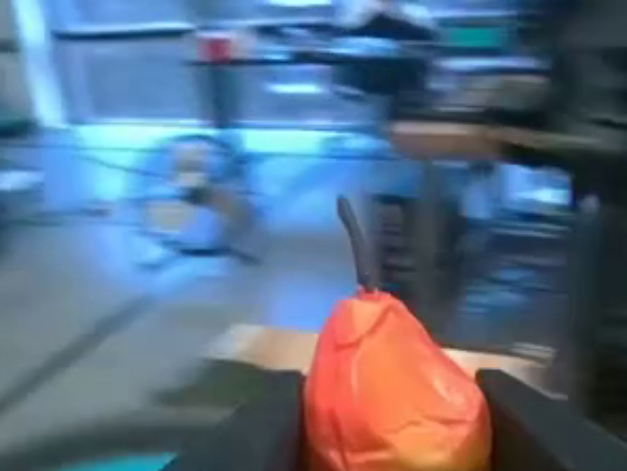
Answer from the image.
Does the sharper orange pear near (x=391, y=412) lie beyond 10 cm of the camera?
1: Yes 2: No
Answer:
2
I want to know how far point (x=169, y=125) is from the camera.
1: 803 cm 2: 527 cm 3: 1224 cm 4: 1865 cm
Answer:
2
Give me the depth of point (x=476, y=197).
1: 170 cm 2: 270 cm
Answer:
2
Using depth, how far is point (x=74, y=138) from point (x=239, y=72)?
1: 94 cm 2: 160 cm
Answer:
2
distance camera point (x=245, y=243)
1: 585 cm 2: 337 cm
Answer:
2
